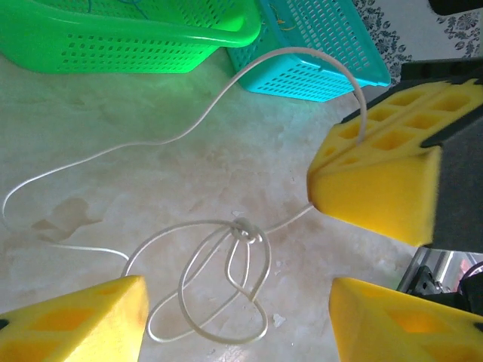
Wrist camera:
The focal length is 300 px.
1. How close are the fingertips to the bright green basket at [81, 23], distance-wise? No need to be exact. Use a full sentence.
The distance from the fingertips to the bright green basket at [81, 23] is 19 centimeters.
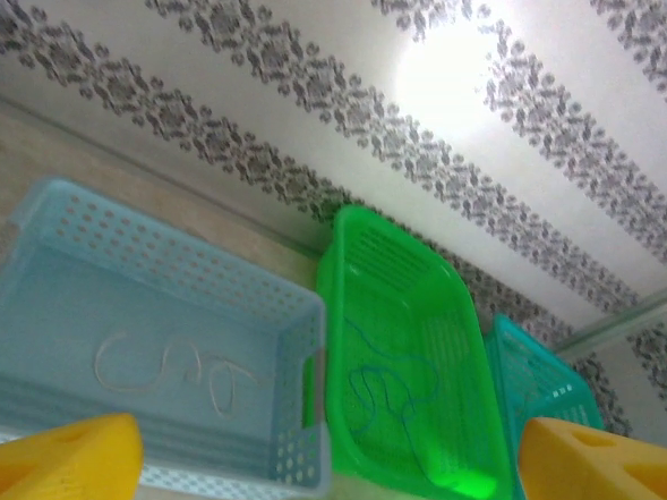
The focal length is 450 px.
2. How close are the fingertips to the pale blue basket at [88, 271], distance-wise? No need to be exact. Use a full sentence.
The distance from the fingertips to the pale blue basket at [88, 271] is 41 centimeters.
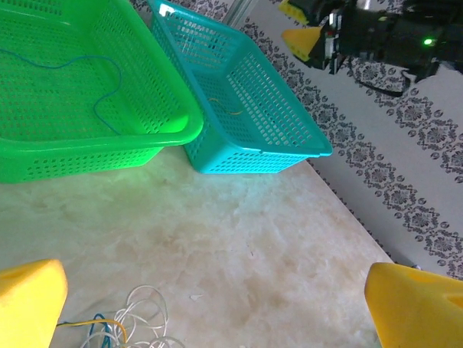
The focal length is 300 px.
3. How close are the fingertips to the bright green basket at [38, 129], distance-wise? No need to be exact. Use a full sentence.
The distance from the fingertips to the bright green basket at [38, 129] is 33 centimeters.
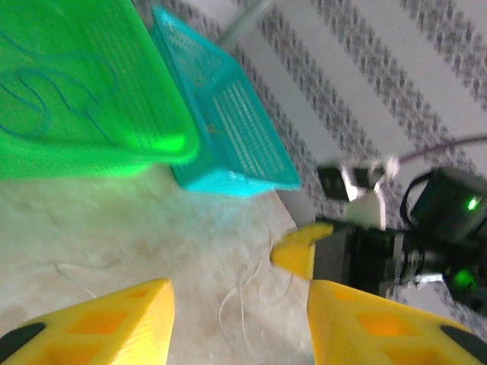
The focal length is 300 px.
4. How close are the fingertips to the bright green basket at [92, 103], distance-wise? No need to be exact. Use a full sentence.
The distance from the fingertips to the bright green basket at [92, 103] is 40 centimeters.
